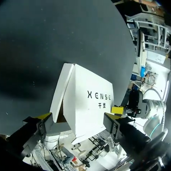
**Check which of point (132, 98) and the box located at (89, 103) is farther from the camera.
A: point (132, 98) B: the box located at (89, 103)**
A

**Please report the distance between the lens and point (59, 130).
A: 120 mm B: 224 mm**
B

**Looking at this photo, what's the depth of point (116, 43)?
A: 300 mm B: 509 mm**
A

**Checking: how far is point (55, 45) from my camera right now?
A: 17 mm B: 68 mm C: 34 mm D: 137 mm**
D

